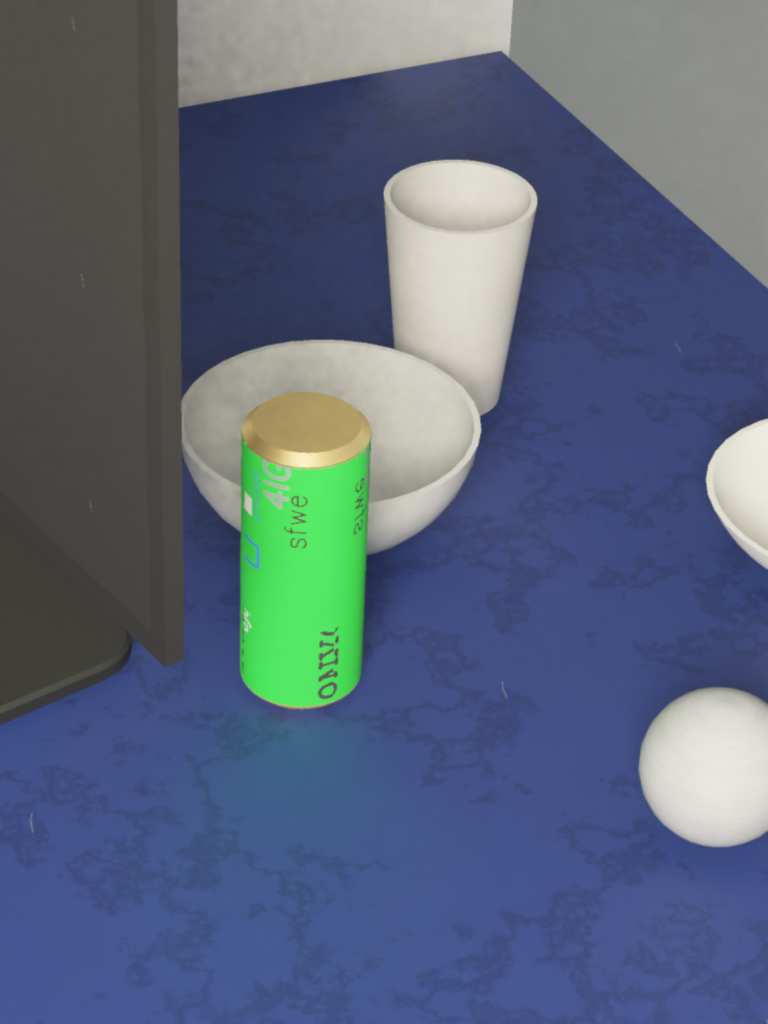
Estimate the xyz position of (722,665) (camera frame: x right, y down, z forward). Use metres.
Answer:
(0.151, 0.068, 1.141)

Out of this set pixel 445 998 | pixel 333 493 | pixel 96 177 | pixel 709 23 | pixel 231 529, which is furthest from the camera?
pixel 709 23

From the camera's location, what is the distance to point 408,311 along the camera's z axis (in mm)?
1260

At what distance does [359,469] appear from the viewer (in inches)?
41.02

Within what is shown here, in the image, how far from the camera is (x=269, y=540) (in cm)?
105.3

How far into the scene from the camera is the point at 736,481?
1222 millimetres

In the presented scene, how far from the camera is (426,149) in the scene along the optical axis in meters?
1.528

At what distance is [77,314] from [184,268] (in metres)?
0.539

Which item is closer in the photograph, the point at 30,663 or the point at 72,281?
the point at 72,281

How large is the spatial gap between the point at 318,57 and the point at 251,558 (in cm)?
60.9

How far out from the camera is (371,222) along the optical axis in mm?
1454

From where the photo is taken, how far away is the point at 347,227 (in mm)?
1448

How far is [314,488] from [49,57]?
26.2 cm

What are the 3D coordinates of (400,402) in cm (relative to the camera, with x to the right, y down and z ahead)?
(0.8, -5.3, 124.4)

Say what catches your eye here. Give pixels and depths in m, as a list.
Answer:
- cup (458, 269): 1.231 m
- ball (709, 766): 1.006 m

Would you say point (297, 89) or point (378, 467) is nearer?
point (378, 467)

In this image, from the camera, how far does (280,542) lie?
3.448ft

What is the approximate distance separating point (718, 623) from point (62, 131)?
0.454 metres
